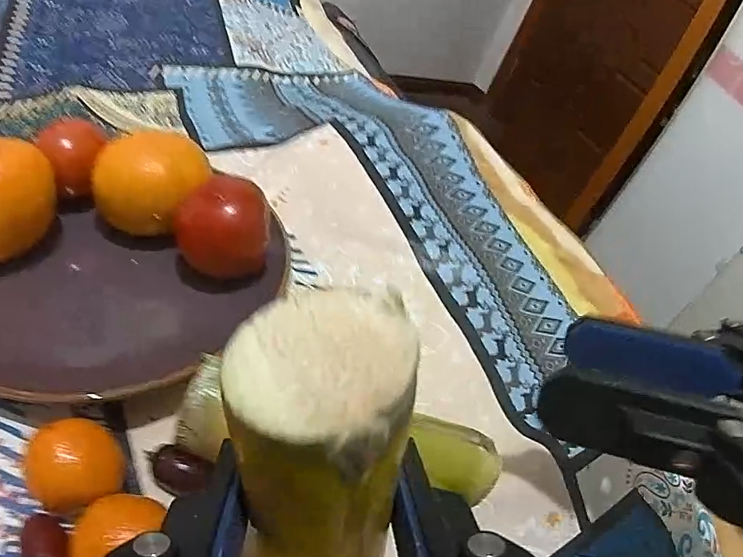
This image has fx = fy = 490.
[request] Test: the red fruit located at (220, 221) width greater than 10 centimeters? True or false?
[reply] false
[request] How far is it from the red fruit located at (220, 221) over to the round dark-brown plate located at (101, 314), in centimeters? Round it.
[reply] roughly 7 centimeters
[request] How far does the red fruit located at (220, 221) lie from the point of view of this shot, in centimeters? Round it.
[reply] roughly 20 centimeters
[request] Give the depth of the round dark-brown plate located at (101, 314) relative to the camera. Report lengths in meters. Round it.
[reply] roughly 0.20 meters
